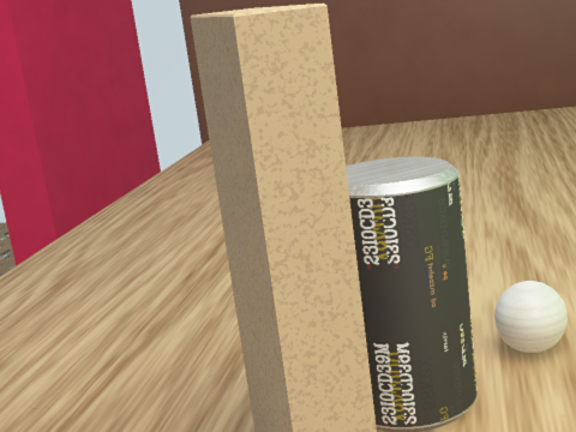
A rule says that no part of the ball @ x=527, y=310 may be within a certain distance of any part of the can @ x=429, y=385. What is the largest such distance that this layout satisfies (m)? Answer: 0.034 meters
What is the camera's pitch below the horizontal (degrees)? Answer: 14 deg
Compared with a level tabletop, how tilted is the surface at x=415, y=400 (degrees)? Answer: 90 deg
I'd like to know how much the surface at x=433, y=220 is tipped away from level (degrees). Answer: 90 deg
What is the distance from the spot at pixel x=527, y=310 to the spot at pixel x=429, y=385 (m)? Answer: 0.088 meters
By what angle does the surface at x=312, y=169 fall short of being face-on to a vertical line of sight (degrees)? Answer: 90 deg
